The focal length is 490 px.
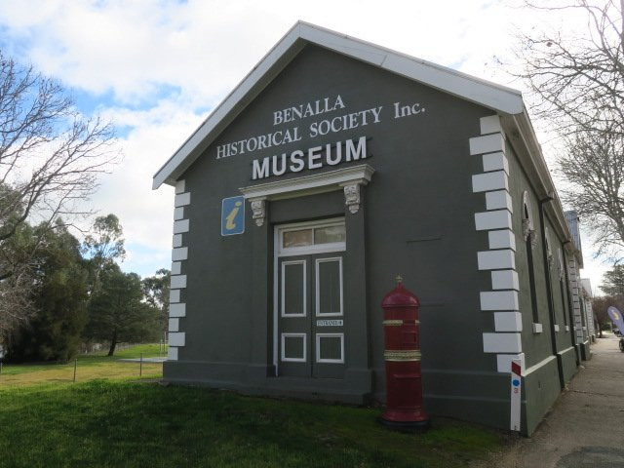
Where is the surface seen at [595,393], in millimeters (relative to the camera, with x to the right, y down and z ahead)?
(6914, 3891, 12008)

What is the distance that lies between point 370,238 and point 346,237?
1.43ft

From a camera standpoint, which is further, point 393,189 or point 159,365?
point 159,365

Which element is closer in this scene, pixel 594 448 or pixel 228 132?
pixel 594 448

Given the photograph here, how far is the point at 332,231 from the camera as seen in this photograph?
9453 millimetres

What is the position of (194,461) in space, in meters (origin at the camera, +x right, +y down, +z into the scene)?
(-1.32, 2.55, 5.51)

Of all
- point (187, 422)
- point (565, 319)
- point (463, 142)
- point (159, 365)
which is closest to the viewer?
point (187, 422)

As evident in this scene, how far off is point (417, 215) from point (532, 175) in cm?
438

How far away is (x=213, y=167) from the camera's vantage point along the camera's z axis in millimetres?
10914

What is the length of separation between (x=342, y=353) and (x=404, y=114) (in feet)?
14.6

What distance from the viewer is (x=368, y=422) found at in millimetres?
7090

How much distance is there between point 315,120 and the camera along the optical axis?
9820mm

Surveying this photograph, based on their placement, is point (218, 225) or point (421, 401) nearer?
point (421, 401)

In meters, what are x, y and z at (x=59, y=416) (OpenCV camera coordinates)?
(-3.72, 2.70, 7.26)

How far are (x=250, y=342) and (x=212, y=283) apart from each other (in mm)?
1591

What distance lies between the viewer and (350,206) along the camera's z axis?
8.89 meters

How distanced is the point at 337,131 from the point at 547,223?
28.7 feet

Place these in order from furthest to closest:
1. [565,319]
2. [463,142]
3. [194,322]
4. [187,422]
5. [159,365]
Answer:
[159,365], [565,319], [194,322], [463,142], [187,422]

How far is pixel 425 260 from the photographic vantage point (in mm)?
8234

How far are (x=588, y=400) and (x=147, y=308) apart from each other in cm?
4283

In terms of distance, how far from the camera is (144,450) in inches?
230

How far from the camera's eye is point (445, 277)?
8.00 meters

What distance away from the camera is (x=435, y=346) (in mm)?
7906
